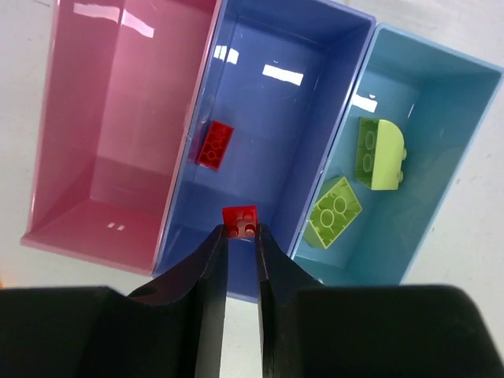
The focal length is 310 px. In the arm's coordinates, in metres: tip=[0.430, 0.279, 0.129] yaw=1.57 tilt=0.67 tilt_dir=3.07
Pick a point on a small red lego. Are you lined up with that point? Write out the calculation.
Small red lego: pixel (240, 220)
Spot straight below the gripper: (242, 231)
Offset right in the picture ≈ 0.000 m
Offset up in the picture ≈ 0.006 m
Picture right, in the arm's axes = (cos(yaw), sin(yaw)) = (cos(1.57), sin(1.57)) = (0.001, 1.000)
Picture up, in the arm's axes = (-sin(yaw), cos(yaw)) = (-1.000, 0.001)
Move = offset right * picture right + offset up * picture up = 0.000 * (0.001, 1.000) + 0.006 * (-1.000, 0.001) = (-0.006, 0.000) m
Goal = tip + move = (0.430, 0.279) + (-0.006, 0.000) = (0.424, 0.279) m
Length of the move = sqrt((-0.006)^2 + 0.000^2) = 0.006 m
Lined up (within 0.02 m)? 0.006 < 0.02, so yes
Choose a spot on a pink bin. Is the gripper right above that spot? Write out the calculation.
Pink bin: pixel (124, 71)
Spot straight below the gripper: (242, 231)
Offset right in the picture ≈ -0.077 m
Offset up in the picture ≈ 0.089 m
Picture right, in the arm's axes = (cos(yaw), sin(yaw)) = (cos(1.57), sin(1.57)) = (0.001, 1.000)
Picture up, in the arm's axes = (-sin(yaw), cos(yaw)) = (-1.000, 0.001)
Move = offset right * picture right + offset up * picture up = -0.077 * (0.001, 1.000) + 0.089 * (-1.000, 0.001) = (-0.089, -0.077) m
Goal = tip + move = (0.430, 0.279) + (-0.089, -0.077) = (0.341, 0.202) m
Length of the move = sqrt((-0.089)^2 + (-0.077)^2) = 0.118 m
Lined up (within 0.02 m)? 0.118 >= 0.02, so no
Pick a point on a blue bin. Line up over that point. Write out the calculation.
Blue bin: pixel (419, 84)
Spot straight below the gripper: (242, 231)
Offset right in the picture ≈ 0.130 m
Offset up in the picture ≈ 0.077 m
Picture right, in the arm's axes = (cos(yaw), sin(yaw)) = (cos(1.57), sin(1.57)) = (0.001, 1.000)
Picture up, in the arm's axes = (-sin(yaw), cos(yaw)) = (-1.000, 0.001)
Move = offset right * picture right + offset up * picture up = 0.130 * (0.001, 1.000) + 0.077 * (-1.000, 0.001) = (-0.077, 0.130) m
Goal = tip + move = (0.430, 0.279) + (-0.077, 0.130) = (0.353, 0.409) m
Length of the move = sqrt((-0.077)^2 + 0.130^2) = 0.151 m
Lined up already (within 0.02 m)? 0.151 >= 0.02, so no
